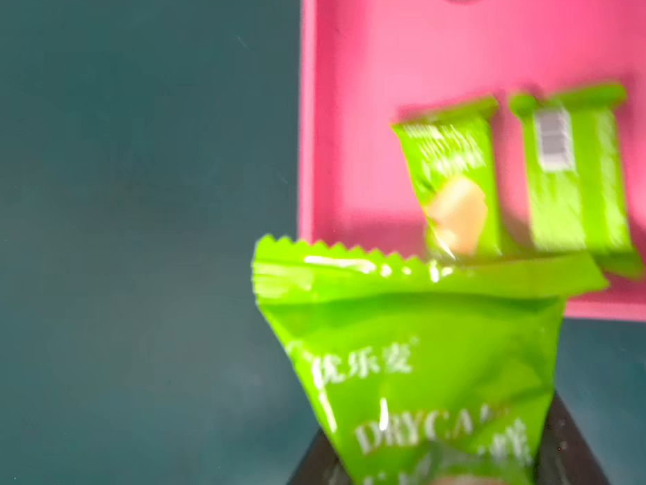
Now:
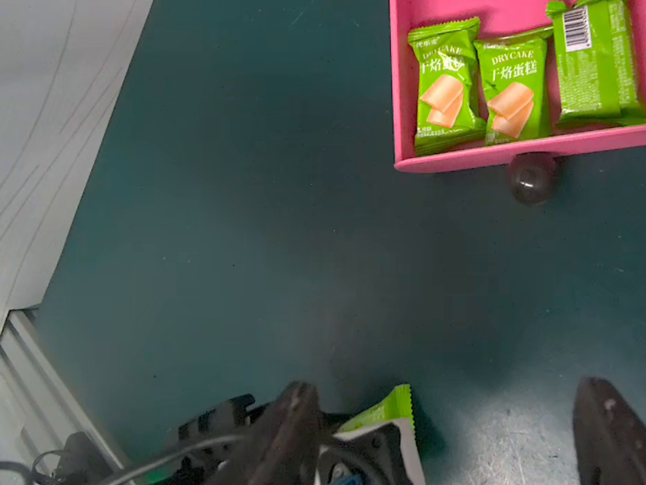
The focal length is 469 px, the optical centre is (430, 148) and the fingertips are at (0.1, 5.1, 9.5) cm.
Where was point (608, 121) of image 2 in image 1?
[591, 259]
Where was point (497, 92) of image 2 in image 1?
[434, 193]
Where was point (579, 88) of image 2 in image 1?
[557, 220]
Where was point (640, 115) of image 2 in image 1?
[632, 261]
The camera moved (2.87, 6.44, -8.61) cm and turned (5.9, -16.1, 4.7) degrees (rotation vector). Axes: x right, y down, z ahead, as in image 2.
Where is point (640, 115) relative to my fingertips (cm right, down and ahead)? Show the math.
In image 1: (632, 261)
Lens distortion: small
Without the rotation = (632, 261) rotated by (-5.9, 16.1, -4.7) degrees = (840, 314)
Disparity in x = 840 - 640 = 200 px
Pixels from centre = 840 - 430 = 410 px
Depth = (focal length * move right - pixels from centre * move ahead) / disparity = (469 * 2.87 - 410 * (-8.61)) / 200 = (1346.03 - (-3530.1)) / 200 = 4876.13 / 200 = 24.4 cm
Right of the camera = (x - centre x) * depth / focal length = (640 - 430) * 24.4 / 469 = 10.9 cm
Down from the camera = (y - centre y) * depth / focal length = (115 - 148) * 24.4 / 469 = -1.7 cm
Offset = (right, down, depth) - fingertips = (10.9, -1.7, 24.4) - (0.1, 5.1, 9.5) = (10.8, -6.8, 14.9) cm
Between the fingers? no
